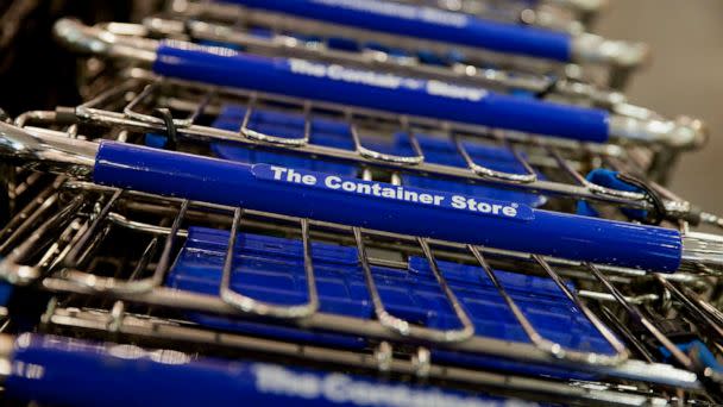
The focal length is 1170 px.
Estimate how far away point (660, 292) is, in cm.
82.2
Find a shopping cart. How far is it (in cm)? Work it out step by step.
Pixel: (394, 96)
Endpoints: (56, 30), (698, 144)
Size in the image = sqrt((698 - 56)^2 + (144 - 30)^2) = 652 px
True size: about 52.2 cm
Depth = focal length * true size / size in the image = 1170 * 52.2 / 652 = 93.7 cm
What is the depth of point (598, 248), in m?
0.777
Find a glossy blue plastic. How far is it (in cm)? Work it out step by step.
Pixel: (389, 212)
Endpoints: (99, 160), (679, 255)
Size in the image = sqrt((679 - 99)^2 + (255 - 160)^2) = 588 px
True size: about 38.6 cm
Depth = focal length * true size / size in the image = 1170 * 38.6 / 588 = 76.8 cm
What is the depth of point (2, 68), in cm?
106.6
